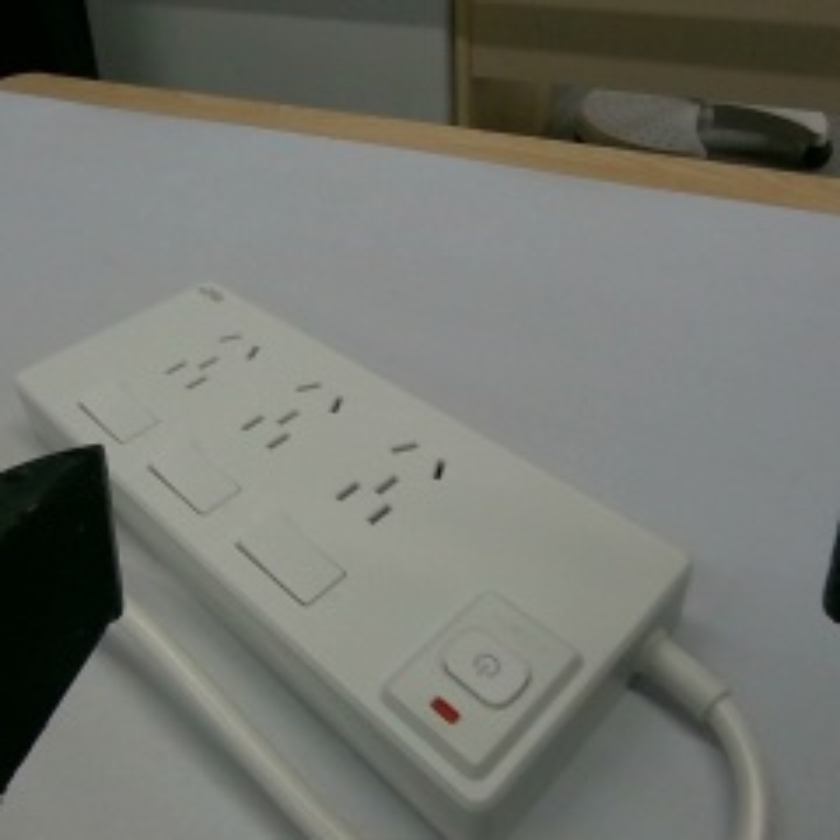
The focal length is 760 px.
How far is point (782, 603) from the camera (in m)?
0.205
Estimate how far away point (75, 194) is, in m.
0.432
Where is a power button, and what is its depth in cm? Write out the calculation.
Location: (491, 673)
Endpoints: (451, 642), (518, 692)
Size in pixels = sqrt((518 - 451)^2 + (692 - 642)^2) = 84 px
Physical size: about 1.8 cm
Distance from the camera = focal length * physical size / size in pixels = 760 * 1.8 / 84 = 16.3 cm
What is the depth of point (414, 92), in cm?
148.0
